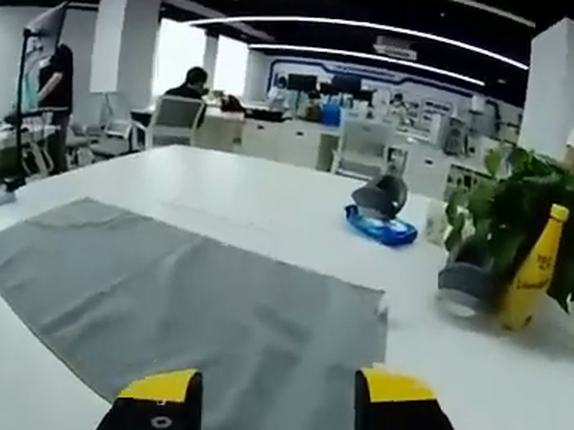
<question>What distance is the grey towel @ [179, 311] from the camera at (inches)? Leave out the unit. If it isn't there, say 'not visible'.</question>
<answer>14.0</answer>
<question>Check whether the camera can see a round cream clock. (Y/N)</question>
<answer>N</answer>
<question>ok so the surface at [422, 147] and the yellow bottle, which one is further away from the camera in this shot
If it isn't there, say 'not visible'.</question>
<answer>surface at [422, 147]</answer>
